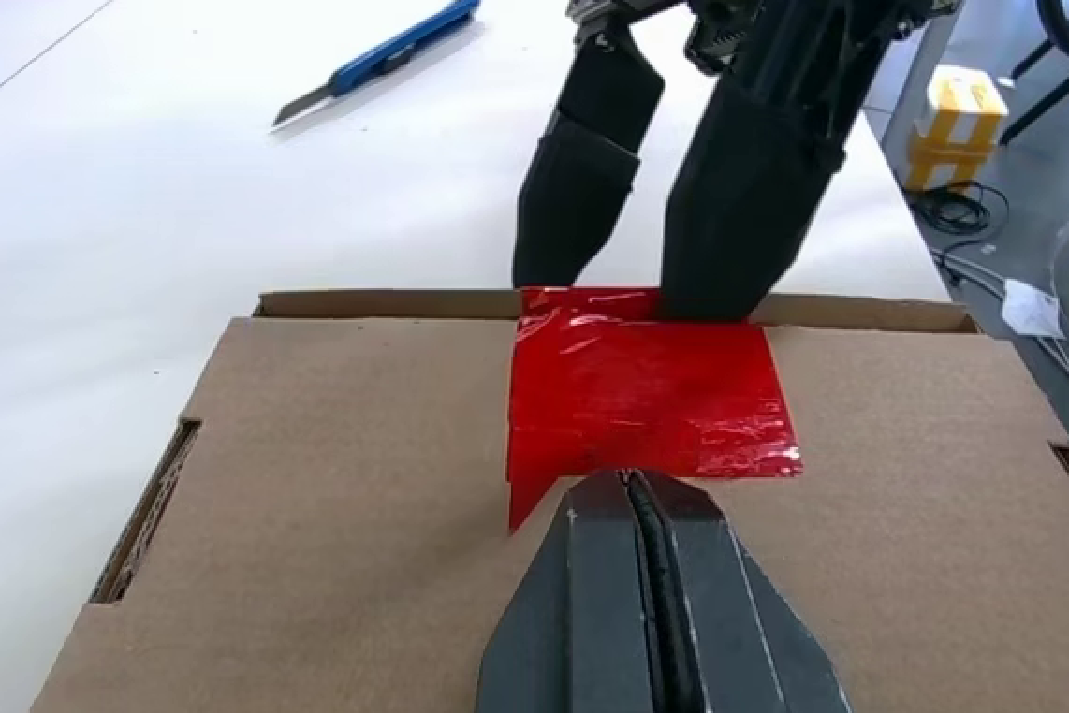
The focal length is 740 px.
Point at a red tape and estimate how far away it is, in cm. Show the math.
Position in the image: (616, 390)
Edges: (510, 411), (771, 360)
Apparent size = sqrt((771 - 510)^2 + (411 - 360)^2) = 266 px
Physical size ≈ 4.9 cm
Distance = focal length * physical size / apparent size = 740 * 4.9 / 266 = 13.6 cm
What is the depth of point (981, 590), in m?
0.102
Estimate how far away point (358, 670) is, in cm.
9.3
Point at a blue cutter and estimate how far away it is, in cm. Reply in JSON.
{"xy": [379, 62], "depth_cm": 34.1}
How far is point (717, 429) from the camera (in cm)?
12.4
